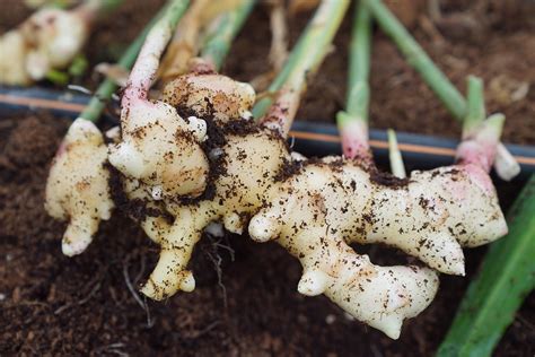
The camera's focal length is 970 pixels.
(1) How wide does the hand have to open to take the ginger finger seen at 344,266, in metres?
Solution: roughly 0.026 metres
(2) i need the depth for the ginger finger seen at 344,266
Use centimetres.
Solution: Around 42.8 centimetres.
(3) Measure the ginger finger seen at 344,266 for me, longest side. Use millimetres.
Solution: I'd guess 82 millimetres.
